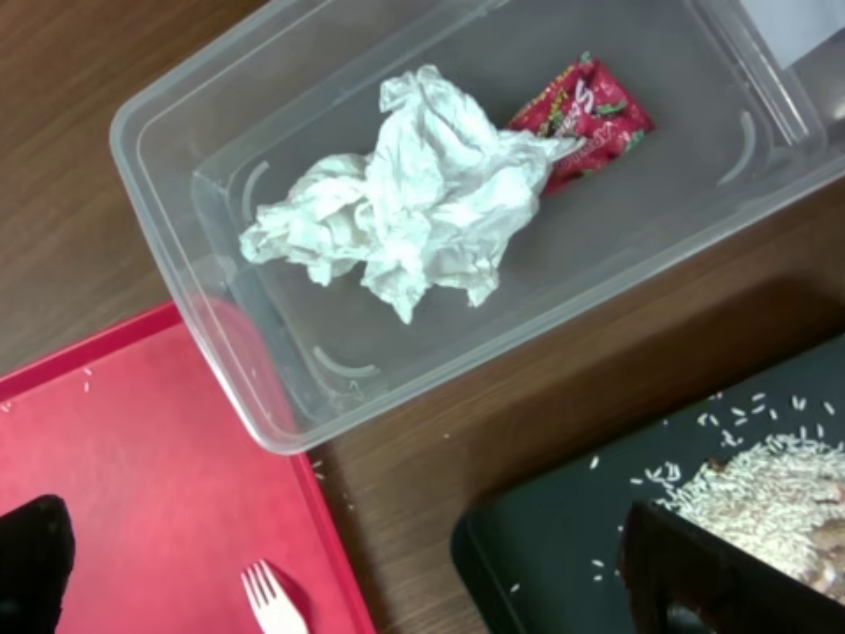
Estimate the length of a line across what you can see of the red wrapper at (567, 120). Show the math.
Real size ~ 5.3 cm
Edge pixels: (543, 92), (607, 165)
Size in pixels = sqrt((607 - 543)**2 + (165 - 92)**2) = 97 px
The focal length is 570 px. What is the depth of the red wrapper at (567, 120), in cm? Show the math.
Distance from the camera = focal length * real size / size in pixels = 570 * 5.3 / 97 = 31.1 cm
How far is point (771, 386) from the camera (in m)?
0.303
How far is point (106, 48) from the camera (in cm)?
38.9
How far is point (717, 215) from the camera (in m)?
0.305
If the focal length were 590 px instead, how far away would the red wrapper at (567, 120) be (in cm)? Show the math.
Distance from the camera = focal length * real size / size in pixels = 590 * 5.3 / 97 = 32.2 cm
